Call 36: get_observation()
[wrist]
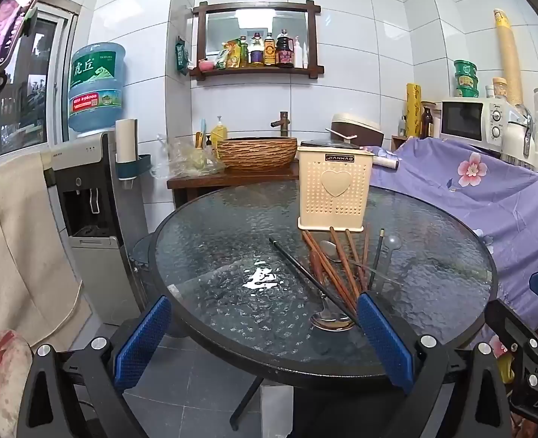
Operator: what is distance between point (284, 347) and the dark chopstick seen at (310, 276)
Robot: roughly 4.5 inches
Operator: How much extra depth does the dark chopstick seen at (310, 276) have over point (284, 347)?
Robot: roughly 3.8 inches
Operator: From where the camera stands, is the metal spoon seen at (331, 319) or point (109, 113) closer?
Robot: the metal spoon seen at (331, 319)
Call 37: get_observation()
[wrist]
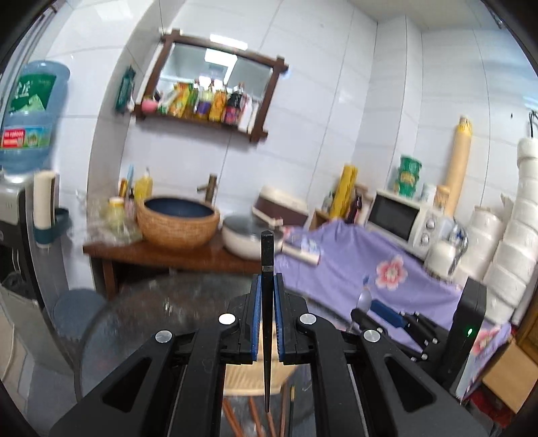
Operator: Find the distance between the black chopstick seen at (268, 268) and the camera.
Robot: roughly 4.3 inches
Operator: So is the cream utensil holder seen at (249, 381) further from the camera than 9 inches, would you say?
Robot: yes
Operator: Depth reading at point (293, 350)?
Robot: roughly 2.5 inches
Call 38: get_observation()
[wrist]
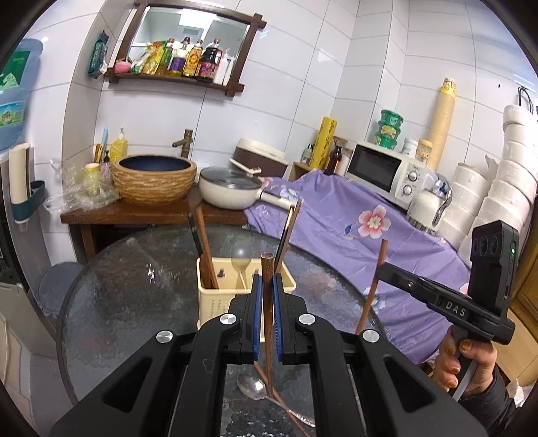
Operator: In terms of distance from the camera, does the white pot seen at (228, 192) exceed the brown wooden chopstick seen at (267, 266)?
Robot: yes
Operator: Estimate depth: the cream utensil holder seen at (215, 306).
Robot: roughly 10.5 inches
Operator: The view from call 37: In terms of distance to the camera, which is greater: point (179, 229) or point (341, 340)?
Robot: point (179, 229)
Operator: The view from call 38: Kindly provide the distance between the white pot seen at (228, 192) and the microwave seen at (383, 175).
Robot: roughly 30.0 inches
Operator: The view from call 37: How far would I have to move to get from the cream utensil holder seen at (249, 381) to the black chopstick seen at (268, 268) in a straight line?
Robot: roughly 12.4 inches
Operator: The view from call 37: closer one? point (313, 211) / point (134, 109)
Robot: point (134, 109)
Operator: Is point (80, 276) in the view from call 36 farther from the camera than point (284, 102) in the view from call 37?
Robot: no
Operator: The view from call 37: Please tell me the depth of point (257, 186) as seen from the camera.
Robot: roughly 48.4 inches
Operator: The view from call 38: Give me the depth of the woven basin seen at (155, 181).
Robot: roughly 25.4 inches
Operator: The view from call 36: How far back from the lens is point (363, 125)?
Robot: roughly 42.5 inches
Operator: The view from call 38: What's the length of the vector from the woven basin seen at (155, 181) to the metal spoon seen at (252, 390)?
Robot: roughly 27.1 inches
